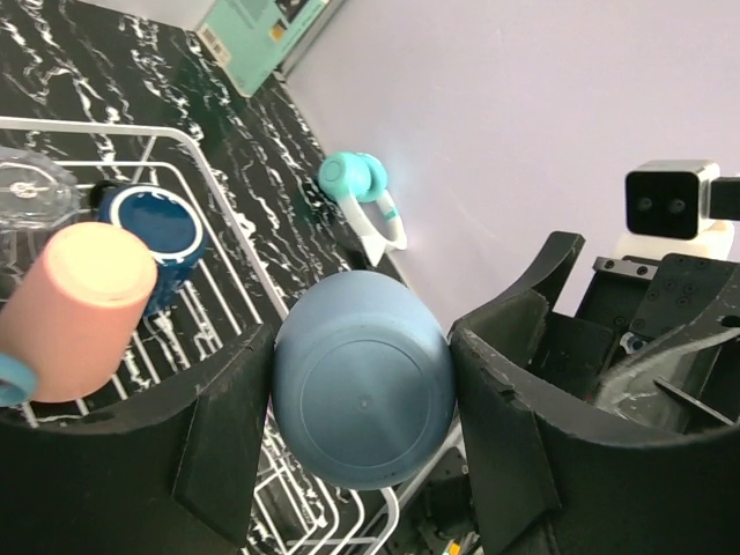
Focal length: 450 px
Input: In the camera image, which one lacks the other on its right side: the salmon-pink tumbler or the light blue cup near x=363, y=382?
Output: the light blue cup
Input: Which side of the salmon-pink tumbler is the inner side, facing the light blue cup, in the image, left or right?
Output: right
Input: Switching sharp focus from the salmon-pink tumbler to the light blue cup, should the focus distance move nearer or farther?
Output: nearer
Input: If a photographer sorted just the salmon-pink tumbler and the light blue cup into near and far layers, would the light blue cup go in the background or the foreground?
Output: the foreground
